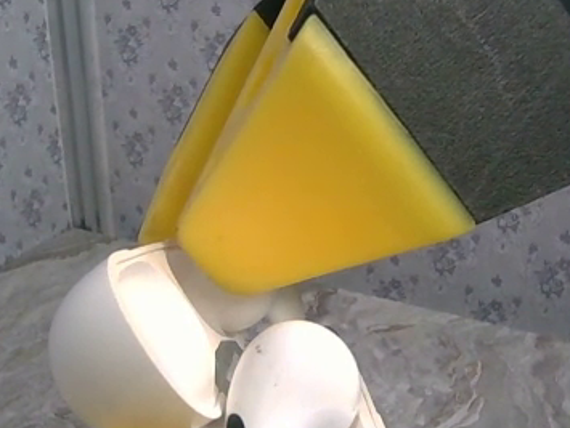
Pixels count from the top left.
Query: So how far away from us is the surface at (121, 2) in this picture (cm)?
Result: About 75.6 cm.
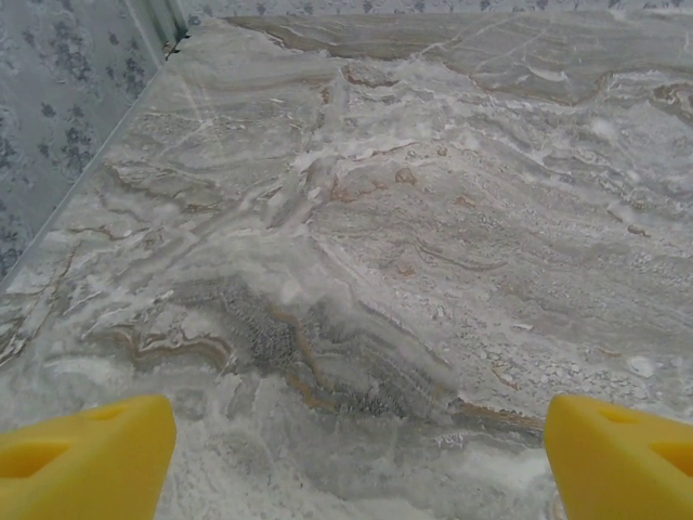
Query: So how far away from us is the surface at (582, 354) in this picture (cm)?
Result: About 20.2 cm.
